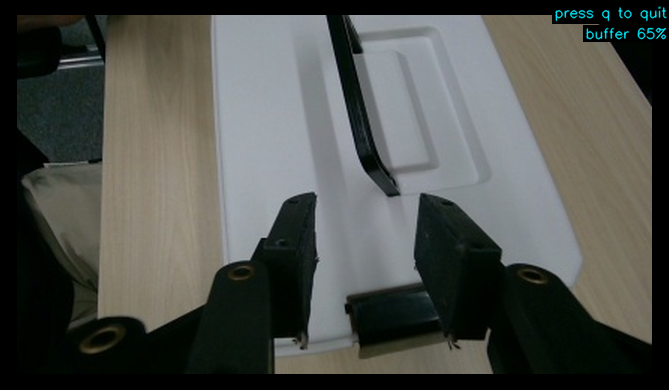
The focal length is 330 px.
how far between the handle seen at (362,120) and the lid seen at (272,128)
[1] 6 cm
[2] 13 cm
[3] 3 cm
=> [1]
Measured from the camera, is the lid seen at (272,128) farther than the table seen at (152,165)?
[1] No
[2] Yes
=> [1]
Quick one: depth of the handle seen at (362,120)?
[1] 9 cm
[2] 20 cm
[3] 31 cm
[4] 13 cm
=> [4]
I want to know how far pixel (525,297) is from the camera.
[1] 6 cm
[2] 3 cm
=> [1]
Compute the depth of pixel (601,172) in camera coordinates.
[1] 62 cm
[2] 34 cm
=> [2]
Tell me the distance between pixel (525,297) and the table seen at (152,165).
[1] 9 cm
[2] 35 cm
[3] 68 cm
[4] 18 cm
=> [2]
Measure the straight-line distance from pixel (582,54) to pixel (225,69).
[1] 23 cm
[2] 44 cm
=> [2]
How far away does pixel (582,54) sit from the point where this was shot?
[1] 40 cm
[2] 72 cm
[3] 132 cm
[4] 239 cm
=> [1]
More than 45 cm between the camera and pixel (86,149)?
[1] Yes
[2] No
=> [1]
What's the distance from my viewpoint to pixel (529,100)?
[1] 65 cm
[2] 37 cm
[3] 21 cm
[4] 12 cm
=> [2]
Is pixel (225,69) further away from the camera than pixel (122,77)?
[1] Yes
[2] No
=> [2]
